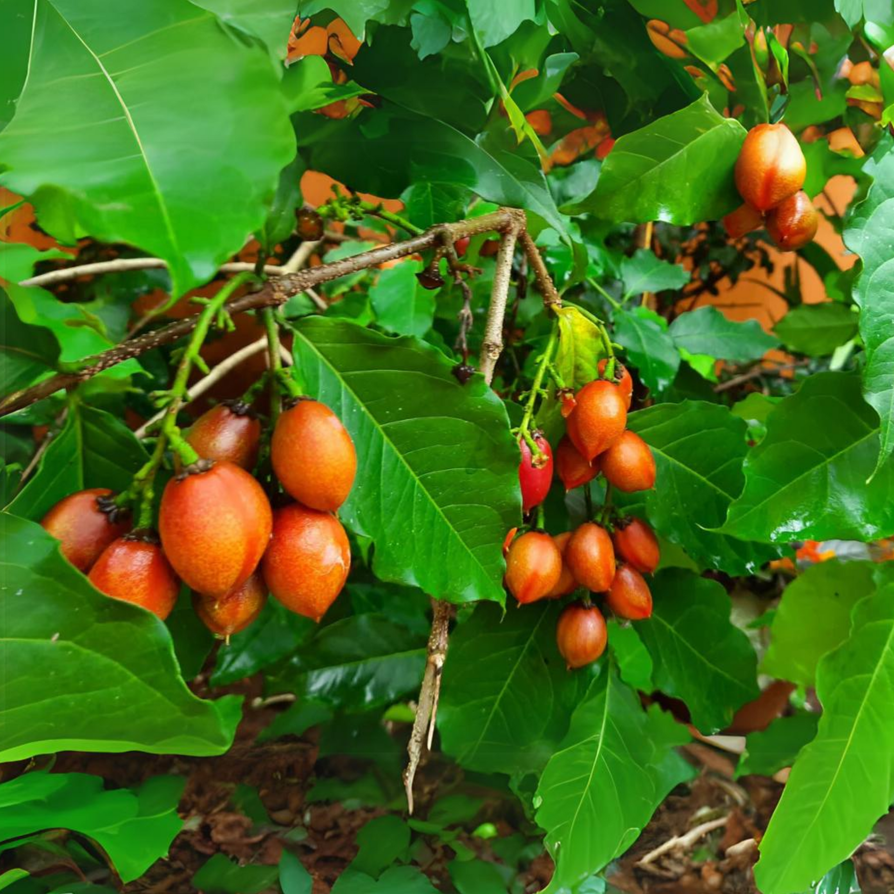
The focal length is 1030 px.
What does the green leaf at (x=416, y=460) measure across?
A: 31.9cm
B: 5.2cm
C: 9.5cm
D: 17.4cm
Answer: B
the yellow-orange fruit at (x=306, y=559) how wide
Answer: 2.1cm
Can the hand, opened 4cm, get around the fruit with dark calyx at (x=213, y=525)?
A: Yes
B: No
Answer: A
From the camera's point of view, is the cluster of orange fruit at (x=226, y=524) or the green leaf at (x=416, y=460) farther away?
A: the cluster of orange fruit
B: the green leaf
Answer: B
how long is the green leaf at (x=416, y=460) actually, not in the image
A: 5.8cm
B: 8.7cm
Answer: B
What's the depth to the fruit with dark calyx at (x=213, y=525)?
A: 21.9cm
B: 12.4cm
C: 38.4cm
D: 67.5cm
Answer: A
